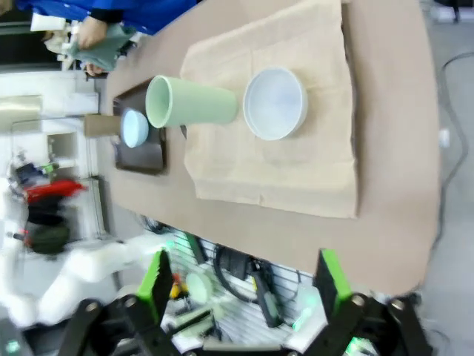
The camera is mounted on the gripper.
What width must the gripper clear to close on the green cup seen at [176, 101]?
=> 7.2 cm
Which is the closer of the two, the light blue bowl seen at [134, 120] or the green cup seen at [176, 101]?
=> the green cup
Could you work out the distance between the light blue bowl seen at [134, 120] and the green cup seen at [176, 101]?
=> 40.3 cm
